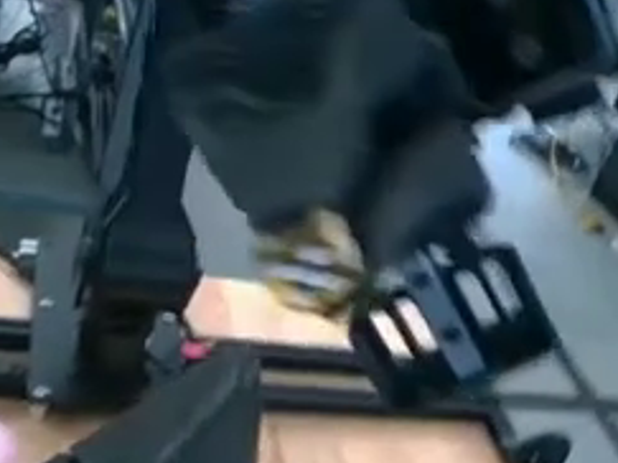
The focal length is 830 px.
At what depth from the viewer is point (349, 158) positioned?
0.721ft

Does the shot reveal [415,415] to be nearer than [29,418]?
No

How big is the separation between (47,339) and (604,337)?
8.207 ft

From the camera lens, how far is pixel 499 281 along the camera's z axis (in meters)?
0.263

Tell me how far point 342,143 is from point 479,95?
0.042 m

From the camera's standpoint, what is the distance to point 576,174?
411.0cm

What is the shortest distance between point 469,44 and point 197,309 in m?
0.627

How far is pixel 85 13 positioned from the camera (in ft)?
9.566

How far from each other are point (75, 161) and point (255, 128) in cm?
200.3

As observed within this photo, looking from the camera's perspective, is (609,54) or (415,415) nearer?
(609,54)

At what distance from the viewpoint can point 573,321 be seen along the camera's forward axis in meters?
2.857

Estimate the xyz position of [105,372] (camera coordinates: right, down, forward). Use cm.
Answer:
(-16.1, 11.4, 68.2)

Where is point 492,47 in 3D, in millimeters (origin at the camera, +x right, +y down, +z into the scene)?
(50, -50, 222)

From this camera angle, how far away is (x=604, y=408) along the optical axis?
8.035ft

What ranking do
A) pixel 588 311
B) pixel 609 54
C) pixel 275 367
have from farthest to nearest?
pixel 588 311, pixel 275 367, pixel 609 54

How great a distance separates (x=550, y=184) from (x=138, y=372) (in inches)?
138.20

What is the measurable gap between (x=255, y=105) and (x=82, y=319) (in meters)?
0.498

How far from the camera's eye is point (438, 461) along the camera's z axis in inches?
29.23

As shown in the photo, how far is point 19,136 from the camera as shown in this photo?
2.168m

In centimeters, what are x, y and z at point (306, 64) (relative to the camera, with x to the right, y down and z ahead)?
(0.0, -4.3, 21.6)

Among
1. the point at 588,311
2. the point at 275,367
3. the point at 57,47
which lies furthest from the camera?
the point at 588,311

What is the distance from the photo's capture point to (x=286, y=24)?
0.216 meters
